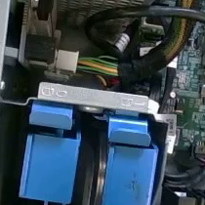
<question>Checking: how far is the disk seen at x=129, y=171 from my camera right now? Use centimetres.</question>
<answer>approx. 15.5 centimetres</answer>
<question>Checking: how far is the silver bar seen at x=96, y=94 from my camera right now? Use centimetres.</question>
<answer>approx. 15.2 centimetres</answer>
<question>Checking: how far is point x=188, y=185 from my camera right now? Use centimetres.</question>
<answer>approx. 28.9 centimetres</answer>
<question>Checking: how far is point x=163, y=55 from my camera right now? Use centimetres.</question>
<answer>approx. 22.4 centimetres</answer>
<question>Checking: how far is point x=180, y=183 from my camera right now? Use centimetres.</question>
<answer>approx. 28.8 centimetres</answer>
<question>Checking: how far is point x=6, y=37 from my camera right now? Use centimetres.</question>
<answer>approx. 13.7 centimetres</answer>
